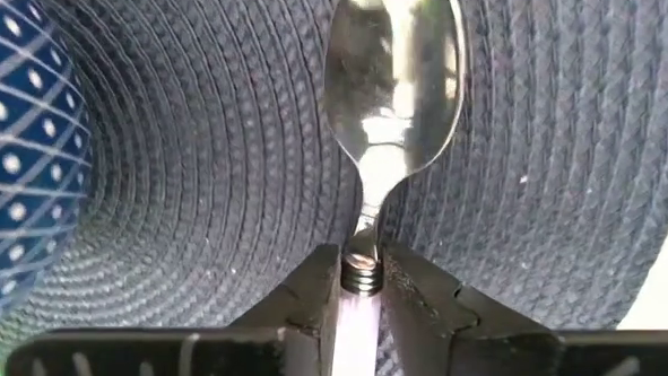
Euclidean distance the surface at (489, 229) to the surface at (597, 344): 6.3 cm
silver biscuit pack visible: no
straight-line distance the surface at (653, 64) to the pale lilac handle at (356, 339): 9.7 cm
